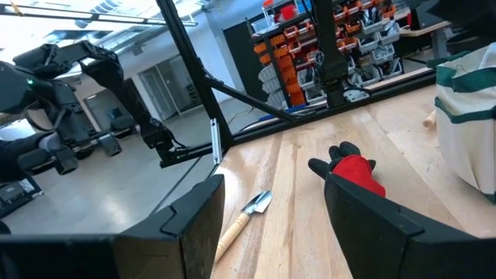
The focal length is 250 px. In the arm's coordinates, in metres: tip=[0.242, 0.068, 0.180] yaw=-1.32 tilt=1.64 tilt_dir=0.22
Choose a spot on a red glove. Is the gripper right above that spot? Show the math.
Red glove: pixel (350, 166)
Going straight down, the gripper lands: below the picture
Offset right in the picture ≈ 0.081 m
Offset up in the picture ≈ 0.205 m
Picture right, in the arm's axes = (cos(yaw), sin(yaw)) = (cos(-1.32), sin(-1.32)) = (0.248, -0.969)
Picture up, in the arm's axes = (-sin(yaw), cos(yaw)) = (0.969, 0.248)
Move = offset right × picture right + offset up × picture up = 0.081 × (0.248, -0.969) + 0.205 × (0.969, 0.248) = (0.219, -0.028) m
Target = tip + move = (0.242, 0.068) + (0.219, -0.028) = (0.461, 0.040) m
Length of the move = √(0.219² + (-0.028)²) = 0.221 m
Lined up (within 0.02 m)? 0.221 ≥ 0.02, so no
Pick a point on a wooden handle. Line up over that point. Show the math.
Wooden handle: pixel (229, 235)
Going straight down, the gripper lands: below the picture
Offset right in the picture ≈ -0.117 m
Offset up in the picture ≈ 0.226 m
Picture right, in the arm's axes = (cos(yaw), sin(yaw)) = (cos(-1.32), sin(-1.32)) = (0.248, -0.969)
Picture up, in the arm's axes = (-sin(yaw), cos(yaw)) = (0.969, 0.248)
Move = offset right × picture right + offset up × picture up = -0.117 × (0.248, -0.969) + 0.226 × (0.969, 0.248) = (0.190, 0.169) m
Target = tip + move = (0.242, 0.068) + (0.190, 0.169) = (0.432, 0.237) m
Length of the move = √(0.190² + 0.169²) = 0.254 m
Lined up already (within 0.02 m)? 0.254 ≥ 0.02, so no
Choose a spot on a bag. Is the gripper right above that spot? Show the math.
Bag: pixel (466, 74)
Going straight down, the gripper lands: below the picture
Offset right in the picture ≈ 0.213 m
Offset up in the picture ≈ 0.166 m
Picture right, in the arm's axes = (cos(yaw), sin(yaw)) = (cos(-1.32), sin(-1.32)) = (0.248, -0.969)
Picture up, in the arm's axes = (-sin(yaw), cos(yaw)) = (0.969, 0.248)
Move = offset right × picture right + offset up × picture up = 0.213 × (0.248, -0.969) + 0.166 × (0.969, 0.248) = (0.214, -0.165) m
Target = tip + move = (0.242, 0.068) + (0.214, -0.165) = (0.456, -0.097) m
Length of the move = √(0.214² + (-0.165)²) = 0.270 m
Lined up (within 0.02 m)? 0.270 ≥ 0.02, so no
